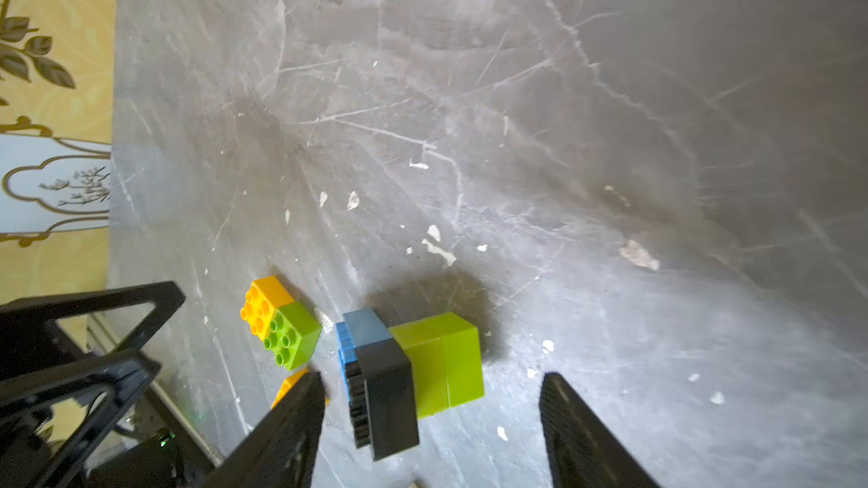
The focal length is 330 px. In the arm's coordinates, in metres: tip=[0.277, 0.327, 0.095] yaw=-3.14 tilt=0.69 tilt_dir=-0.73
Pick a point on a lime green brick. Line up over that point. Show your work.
Lime green brick: at (416, 336)
Going straight down, the gripper lands at: (516, 305)
Gap right in the image ~ -0.036 m
Gap up in the image ~ -0.010 m
Image right, in the arm's axes = (cos(yaw), sin(yaw)) = (cos(-3.14), sin(-3.14)) = (-1.000, -0.002)
Image up, in the arm's axes = (-sin(yaw), cos(yaw)) = (0.002, -1.000)
Move = gap right * image right + gap up * image up = -0.036 * (-1.000, -0.002) + (-0.010) * (0.002, -1.000) = (0.036, 0.010) m
New position = tip + move = (0.277, 0.327) + (0.036, 0.010) = (0.313, 0.337) m
Length of the move = sqrt(0.036**2 + 0.010**2) = 0.037 m
Lined up already (within 0.02 m)? 0.037 >= 0.02, so no
